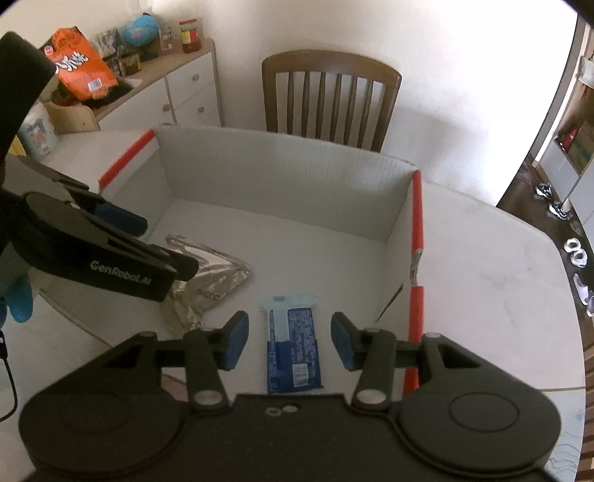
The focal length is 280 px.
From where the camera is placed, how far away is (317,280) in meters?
0.277

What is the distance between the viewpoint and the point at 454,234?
317 mm

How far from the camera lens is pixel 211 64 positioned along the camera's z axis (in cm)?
84.6

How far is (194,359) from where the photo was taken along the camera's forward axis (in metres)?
0.072

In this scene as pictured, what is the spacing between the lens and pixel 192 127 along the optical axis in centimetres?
24.8

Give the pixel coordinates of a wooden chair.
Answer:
(335, 62)

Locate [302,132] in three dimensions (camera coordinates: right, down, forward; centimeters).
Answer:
(3.8, -45.1, 96.4)

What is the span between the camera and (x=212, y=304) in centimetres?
25.0

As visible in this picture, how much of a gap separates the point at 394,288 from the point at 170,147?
0.269m

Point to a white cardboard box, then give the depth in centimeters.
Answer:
[278,178], 27.4 centimeters

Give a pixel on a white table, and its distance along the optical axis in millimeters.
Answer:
(483, 278), 279 millimeters

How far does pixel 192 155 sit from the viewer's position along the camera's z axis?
275 mm

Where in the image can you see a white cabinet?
(178, 93)

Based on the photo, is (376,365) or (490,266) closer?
(376,365)

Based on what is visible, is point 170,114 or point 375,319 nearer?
point 375,319

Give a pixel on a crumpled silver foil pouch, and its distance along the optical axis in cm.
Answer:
(212, 274), 25.0 cm

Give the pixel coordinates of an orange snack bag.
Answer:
[78,63]

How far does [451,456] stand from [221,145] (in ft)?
0.939

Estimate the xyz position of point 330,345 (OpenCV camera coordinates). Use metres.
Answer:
(0.034, 0.084, 0.239)

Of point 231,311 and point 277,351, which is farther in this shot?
point 231,311

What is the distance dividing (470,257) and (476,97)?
80.5cm

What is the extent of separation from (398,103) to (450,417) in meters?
1.042

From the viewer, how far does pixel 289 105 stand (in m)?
0.878
